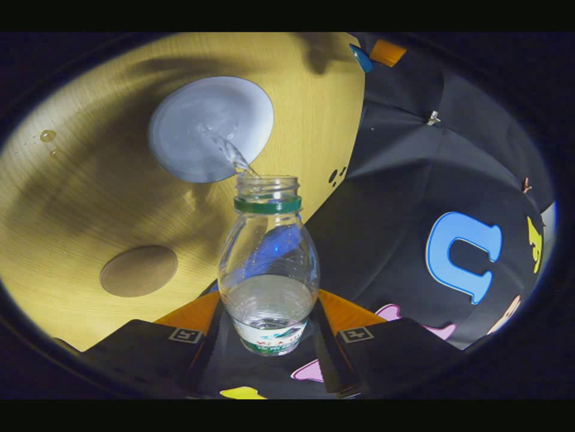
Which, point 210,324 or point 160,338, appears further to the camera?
point 210,324

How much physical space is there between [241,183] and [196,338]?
90 mm

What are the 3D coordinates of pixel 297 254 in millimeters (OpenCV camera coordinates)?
(5, 22, 92)

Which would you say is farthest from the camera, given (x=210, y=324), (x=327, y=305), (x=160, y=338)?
(x=327, y=305)

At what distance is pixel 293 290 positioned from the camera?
0.298 ft

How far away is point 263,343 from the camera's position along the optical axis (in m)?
0.096

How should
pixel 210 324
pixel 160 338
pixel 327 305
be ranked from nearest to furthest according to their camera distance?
1. pixel 160 338
2. pixel 210 324
3. pixel 327 305

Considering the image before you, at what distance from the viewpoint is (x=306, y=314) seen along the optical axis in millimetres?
99

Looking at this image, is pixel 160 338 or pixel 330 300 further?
pixel 330 300

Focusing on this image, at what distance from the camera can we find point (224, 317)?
3.67 inches

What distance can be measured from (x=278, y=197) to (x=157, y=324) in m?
0.099

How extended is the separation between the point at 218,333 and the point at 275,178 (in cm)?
9.7

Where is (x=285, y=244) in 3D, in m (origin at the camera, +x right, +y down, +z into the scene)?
(-0.001, 0.016, 0.090)

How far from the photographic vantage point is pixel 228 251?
3.69 inches

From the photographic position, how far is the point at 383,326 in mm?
65

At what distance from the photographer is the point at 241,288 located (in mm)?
88

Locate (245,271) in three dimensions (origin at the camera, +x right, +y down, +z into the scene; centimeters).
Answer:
(-2.1, 3.2, 8.8)

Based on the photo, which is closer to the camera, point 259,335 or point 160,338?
point 160,338

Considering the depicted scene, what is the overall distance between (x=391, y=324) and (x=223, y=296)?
4.03 inches

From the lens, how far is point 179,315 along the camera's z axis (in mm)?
76

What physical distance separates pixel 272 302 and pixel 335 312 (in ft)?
0.133

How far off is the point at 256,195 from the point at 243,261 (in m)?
0.038

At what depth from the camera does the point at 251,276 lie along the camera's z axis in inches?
3.45
